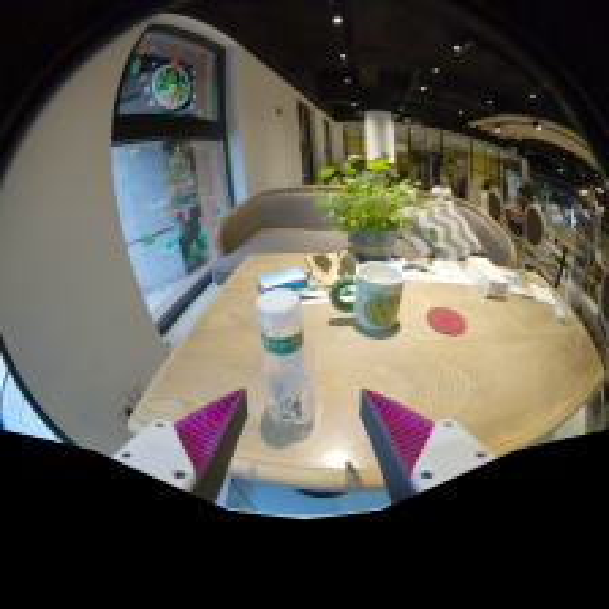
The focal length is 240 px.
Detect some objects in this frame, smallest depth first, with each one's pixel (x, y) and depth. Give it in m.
clear plastic bottle: [284, 357], 0.214 m
white mug: [379, 284], 0.350 m
red round coaster: [444, 319], 0.411 m
white box: [479, 270], 0.501 m
green potted plant: [371, 202], 0.514 m
blue tissue pack: [292, 278], 0.528 m
white paper: [449, 273], 0.583 m
striped cushion: [455, 235], 1.161 m
striped cushion: [411, 235], 1.320 m
gray sofa: [278, 218], 1.553 m
chair: [474, 194], 2.865 m

